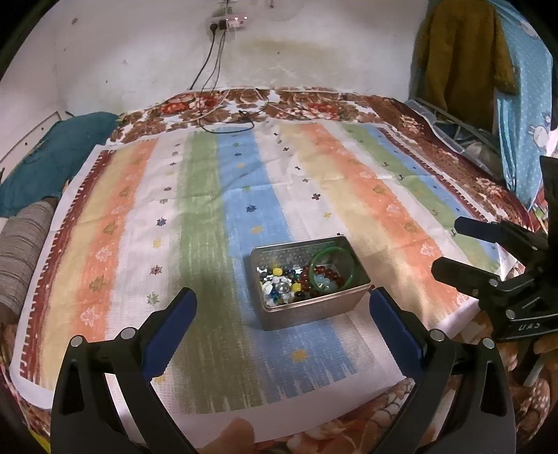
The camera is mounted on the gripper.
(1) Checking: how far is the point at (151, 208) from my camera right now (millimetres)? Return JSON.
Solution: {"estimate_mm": 402}
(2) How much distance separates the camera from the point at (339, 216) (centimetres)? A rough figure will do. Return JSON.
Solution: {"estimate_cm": 43}
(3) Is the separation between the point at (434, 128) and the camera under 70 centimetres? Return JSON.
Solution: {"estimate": false}
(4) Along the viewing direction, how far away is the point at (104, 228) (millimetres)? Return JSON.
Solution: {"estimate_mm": 351}
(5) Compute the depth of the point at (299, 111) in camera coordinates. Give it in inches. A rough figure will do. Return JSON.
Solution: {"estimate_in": 33}
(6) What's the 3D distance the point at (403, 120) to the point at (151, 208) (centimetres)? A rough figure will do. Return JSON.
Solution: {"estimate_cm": 124}
